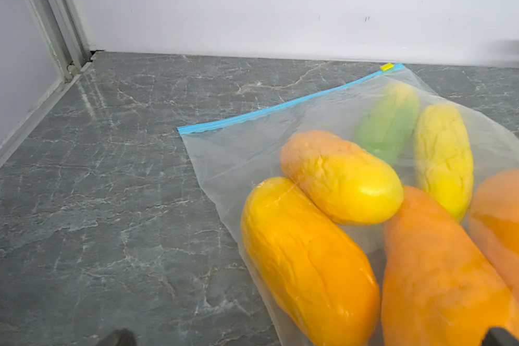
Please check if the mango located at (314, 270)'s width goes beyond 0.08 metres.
No.
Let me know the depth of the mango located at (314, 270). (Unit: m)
0.199
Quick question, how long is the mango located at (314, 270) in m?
0.109
